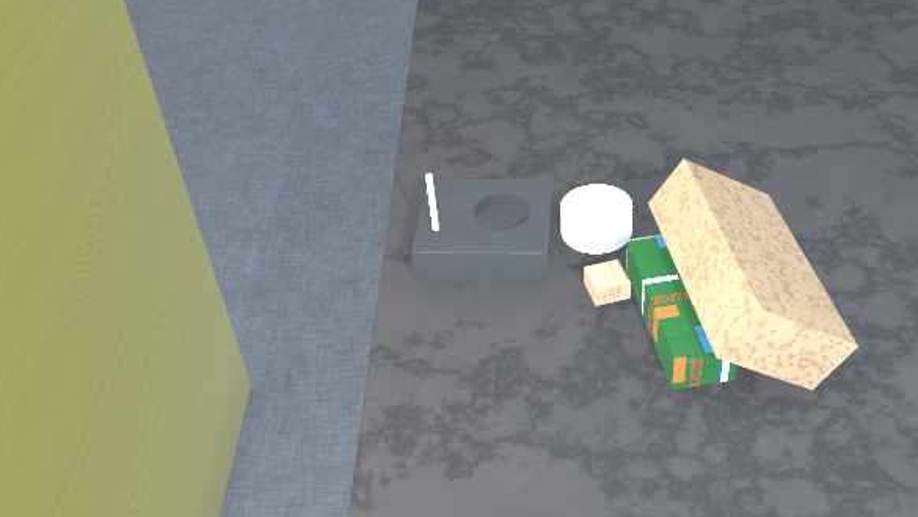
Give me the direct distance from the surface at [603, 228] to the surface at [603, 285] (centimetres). 5
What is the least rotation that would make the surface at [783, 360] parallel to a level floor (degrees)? 90
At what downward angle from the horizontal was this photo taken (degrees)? 41
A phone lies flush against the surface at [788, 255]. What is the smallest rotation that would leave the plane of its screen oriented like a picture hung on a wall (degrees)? 56
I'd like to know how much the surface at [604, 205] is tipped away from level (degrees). 0
